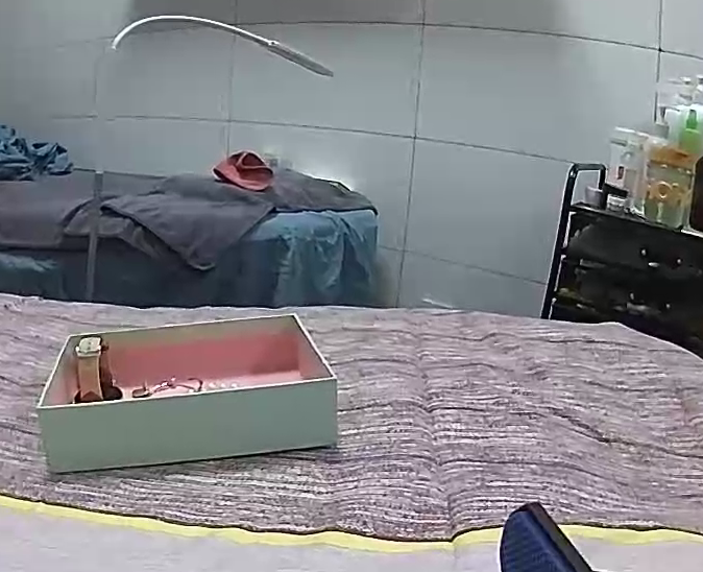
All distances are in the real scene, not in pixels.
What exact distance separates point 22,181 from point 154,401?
1690mm

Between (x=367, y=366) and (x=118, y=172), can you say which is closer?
(x=367, y=366)

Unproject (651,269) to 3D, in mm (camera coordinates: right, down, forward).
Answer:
(473, -31, 927)

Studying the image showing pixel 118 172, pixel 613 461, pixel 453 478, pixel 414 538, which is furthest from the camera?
pixel 118 172

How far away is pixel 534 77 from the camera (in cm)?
143.4

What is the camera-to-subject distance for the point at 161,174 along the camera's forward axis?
199.3 cm

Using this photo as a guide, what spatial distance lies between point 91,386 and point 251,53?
1.524 meters

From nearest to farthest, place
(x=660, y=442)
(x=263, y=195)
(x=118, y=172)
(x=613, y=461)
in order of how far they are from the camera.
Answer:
(x=613, y=461), (x=660, y=442), (x=263, y=195), (x=118, y=172)

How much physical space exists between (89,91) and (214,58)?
22.97 inches

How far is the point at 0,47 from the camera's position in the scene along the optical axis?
7.589ft

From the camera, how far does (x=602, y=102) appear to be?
137.3cm

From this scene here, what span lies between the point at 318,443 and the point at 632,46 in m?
1.298

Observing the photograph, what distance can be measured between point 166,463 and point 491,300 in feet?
4.219

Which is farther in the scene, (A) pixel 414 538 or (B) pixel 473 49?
(B) pixel 473 49

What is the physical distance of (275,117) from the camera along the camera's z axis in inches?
69.87

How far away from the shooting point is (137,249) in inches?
43.64

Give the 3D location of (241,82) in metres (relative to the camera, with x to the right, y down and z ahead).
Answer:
(-0.309, -0.602, 1.806)

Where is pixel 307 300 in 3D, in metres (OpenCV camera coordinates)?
(-0.086, 0.027, 1.244)

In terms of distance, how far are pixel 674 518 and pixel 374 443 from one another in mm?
209

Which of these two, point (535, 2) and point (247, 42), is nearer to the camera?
point (535, 2)

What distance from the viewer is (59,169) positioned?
1938 mm

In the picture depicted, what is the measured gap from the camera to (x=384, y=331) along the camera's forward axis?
63.9 centimetres

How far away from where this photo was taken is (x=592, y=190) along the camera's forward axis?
3.353 feet
